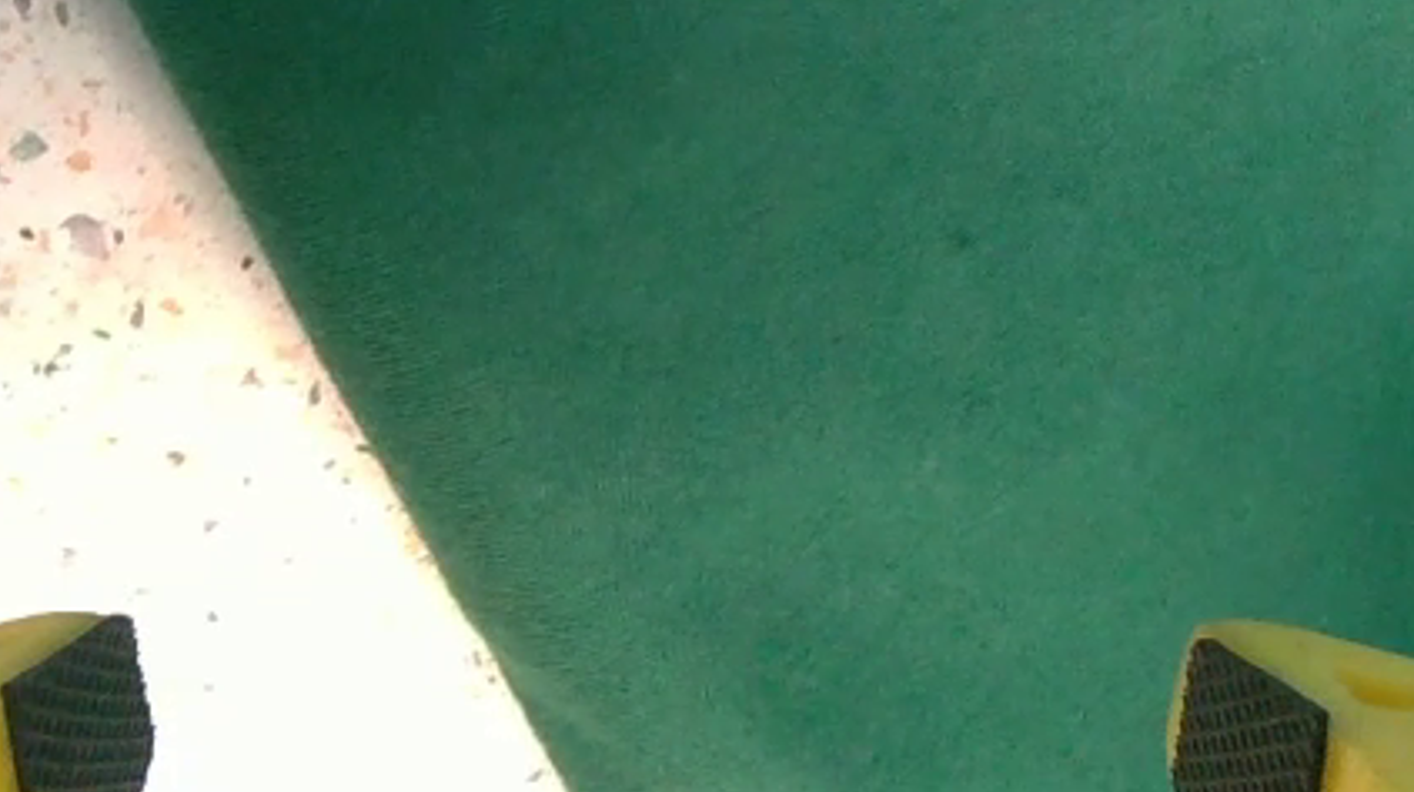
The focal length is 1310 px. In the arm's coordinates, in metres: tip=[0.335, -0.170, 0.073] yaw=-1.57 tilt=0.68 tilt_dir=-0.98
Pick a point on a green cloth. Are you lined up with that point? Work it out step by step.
Green cloth: pixel (850, 85)
Going straight down, the gripper lands at: (342, 462)
Error right in the picture ≈ 0.061 m
Error up in the picture ≈ 0.041 m
Picture right, in the arm's axes = (cos(yaw), sin(yaw)) = (cos(-1.57), sin(-1.57)) = (0.001, -1.000)
Picture up, in the arm's axes = (-sin(yaw), cos(yaw)) = (1.000, 0.001)
Move = error right · picture right + error up · picture up = 0.061 · (0.001, -1.000) + 0.041 · (1.000, 0.001) = (0.041, -0.061) m
Goal = tip + move = (0.335, -0.170) + (0.041, -0.061) = (0.376, -0.231) m
Distance to move = √(0.041² + (-0.061)²) = 0.073 m
Lined up (within 0.02 m)? 0.073 ≥ 0.02, so no
